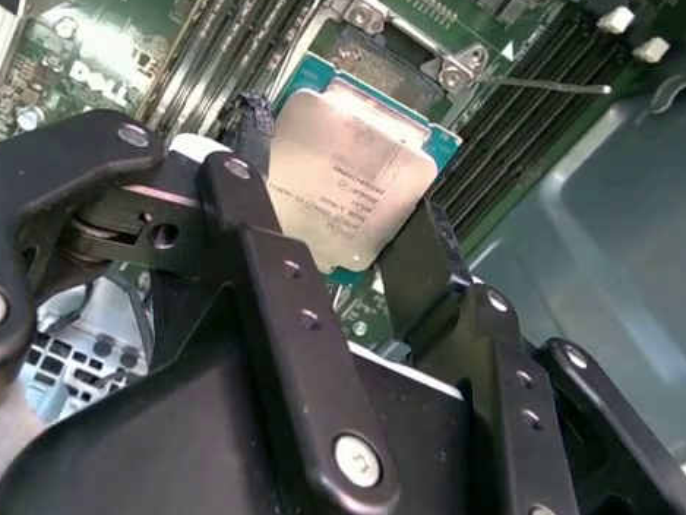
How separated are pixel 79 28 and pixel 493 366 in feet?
0.703

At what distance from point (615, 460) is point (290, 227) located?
3.50 inches

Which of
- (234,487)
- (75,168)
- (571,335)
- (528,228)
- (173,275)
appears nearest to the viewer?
(234,487)

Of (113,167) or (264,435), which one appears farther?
(113,167)

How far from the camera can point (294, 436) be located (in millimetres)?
64

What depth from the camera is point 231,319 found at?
0.086m

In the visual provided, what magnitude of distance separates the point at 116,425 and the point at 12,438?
12mm

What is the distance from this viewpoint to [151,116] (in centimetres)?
24.4

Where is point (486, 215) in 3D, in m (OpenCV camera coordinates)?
(0.069, -0.020, 0.285)

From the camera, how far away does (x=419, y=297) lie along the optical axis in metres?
0.142

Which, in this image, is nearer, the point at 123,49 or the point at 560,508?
the point at 560,508

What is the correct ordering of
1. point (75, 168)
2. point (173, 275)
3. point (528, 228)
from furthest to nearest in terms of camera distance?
point (528, 228)
point (173, 275)
point (75, 168)

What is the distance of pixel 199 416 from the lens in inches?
2.64

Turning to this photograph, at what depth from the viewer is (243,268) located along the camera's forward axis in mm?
85

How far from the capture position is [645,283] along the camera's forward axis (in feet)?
0.674

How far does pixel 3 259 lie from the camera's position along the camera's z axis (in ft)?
0.217

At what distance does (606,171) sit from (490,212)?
0.054m

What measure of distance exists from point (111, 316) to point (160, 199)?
0.252m

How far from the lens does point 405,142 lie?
0.146m

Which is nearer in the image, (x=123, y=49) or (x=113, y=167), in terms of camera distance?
(x=113, y=167)

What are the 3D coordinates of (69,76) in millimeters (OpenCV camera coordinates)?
(-117, -78, 235)

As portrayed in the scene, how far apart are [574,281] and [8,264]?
212mm

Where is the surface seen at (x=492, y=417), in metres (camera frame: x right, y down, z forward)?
(0.022, 0.024, 0.089)
